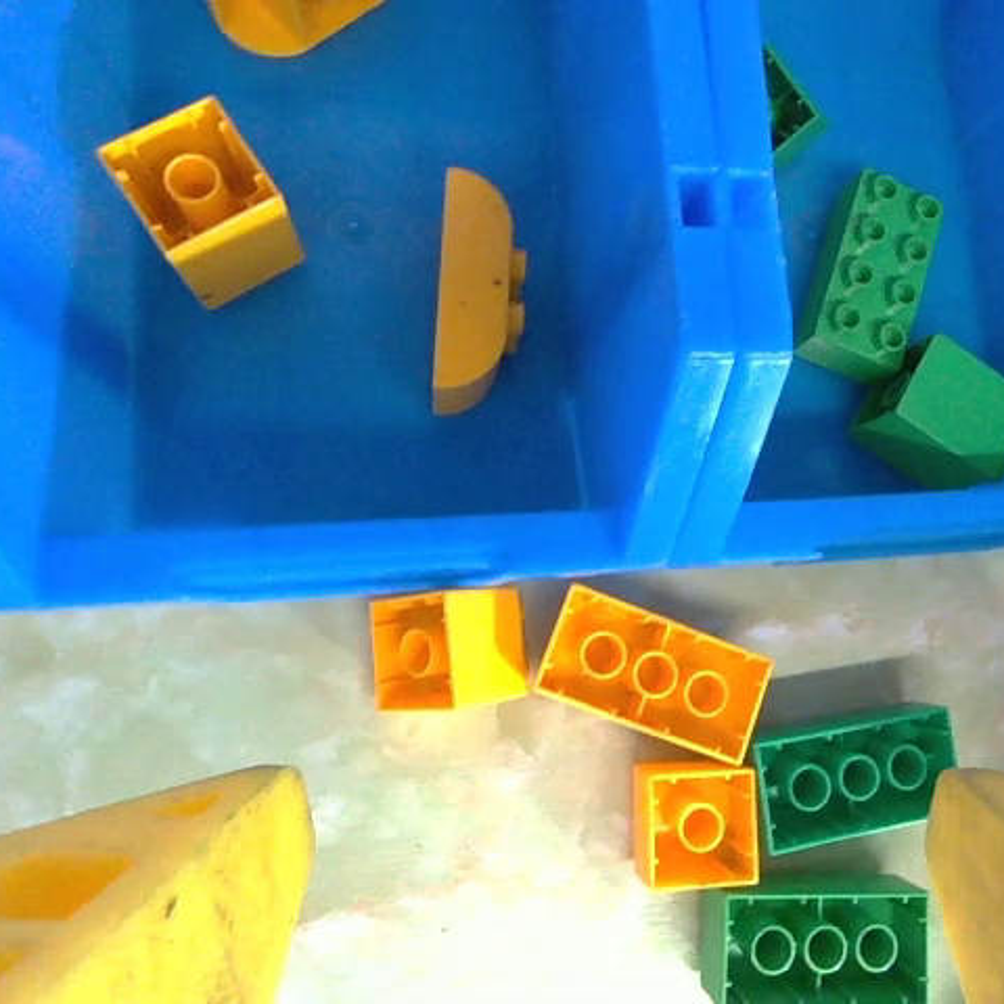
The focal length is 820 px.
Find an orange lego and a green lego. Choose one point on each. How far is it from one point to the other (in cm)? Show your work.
Orange lego: pixel (620, 659), depth ≈ 23.3 cm
Green lego: pixel (866, 291), depth ≈ 26.4 cm
Difference across the image ≈ 13.8 cm
Depth difference = 26.4 - 23.3 = 3.1 cm
Total distance = √(difference across the image² + depth difference²) = √(13.8² + 3.1²) = 14.1 cm
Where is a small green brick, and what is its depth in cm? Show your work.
Location: (946, 423)
Opposite edges: (908, 475), (986, 364)
Size in pixels = √((986 - 908)² + (475 - 364)²) = 136 px
Real size ≈ 4.2 cm
Distance from the camera = focal length · real size / size in pixels = 820 · 4.2 / 136 = 25.3 cm
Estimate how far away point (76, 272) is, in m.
0.202
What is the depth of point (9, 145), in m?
0.174
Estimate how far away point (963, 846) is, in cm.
8.5
